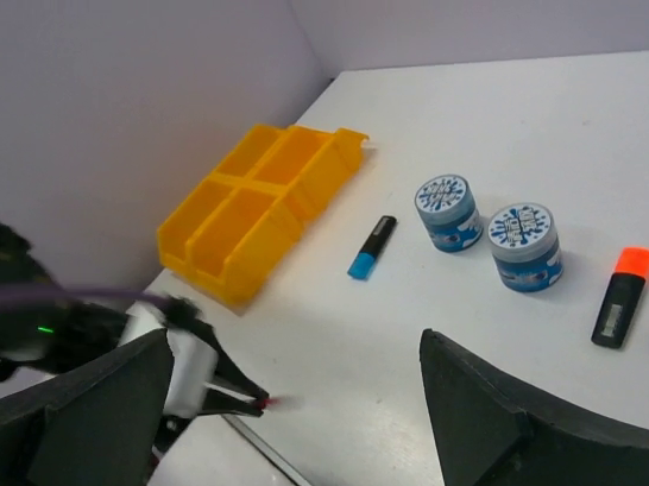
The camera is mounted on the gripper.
Give the horizontal offset in the image from the fingertips to the blue-white patterned roll at pixel 446,204. A rough figure will do. Say it as you would aloud.
Answer:
fifteen centimetres right
From the camera, how far is the blue-white patterned roll at pixel 446,204? A rough figure will do. Say it as you would aloud.
Answer:
fifty-two centimetres
